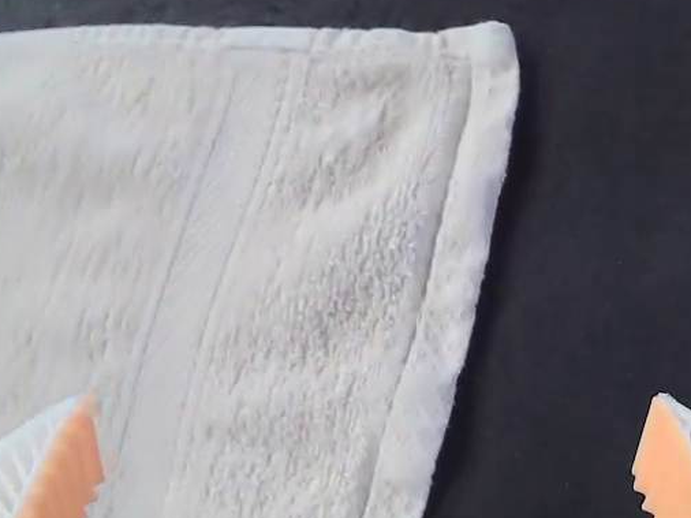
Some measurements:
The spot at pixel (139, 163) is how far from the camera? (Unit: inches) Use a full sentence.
The camera is separated from the spot at pixel (139, 163) by 9.0 inches.
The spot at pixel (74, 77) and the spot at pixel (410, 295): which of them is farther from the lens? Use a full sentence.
Between the spot at pixel (74, 77) and the spot at pixel (410, 295), the one lying at greater depth is the spot at pixel (74, 77).
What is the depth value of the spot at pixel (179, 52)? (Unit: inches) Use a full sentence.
The camera's distance to the spot at pixel (179, 52) comes out to 9.4 inches.
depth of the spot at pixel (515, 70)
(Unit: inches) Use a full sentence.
The spot at pixel (515, 70) lies at roughly 7.9 inches from the camera.
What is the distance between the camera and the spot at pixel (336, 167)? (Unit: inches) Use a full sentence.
From where the picture was taken, the spot at pixel (336, 167) is about 8.2 inches away.
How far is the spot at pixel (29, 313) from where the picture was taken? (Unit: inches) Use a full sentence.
In camera coordinates, the spot at pixel (29, 313) has a depth of 8.8 inches.
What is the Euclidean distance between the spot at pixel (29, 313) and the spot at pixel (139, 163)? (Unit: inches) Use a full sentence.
The vector from the spot at pixel (29, 313) to the spot at pixel (139, 163) has a length of 2.4 inches.
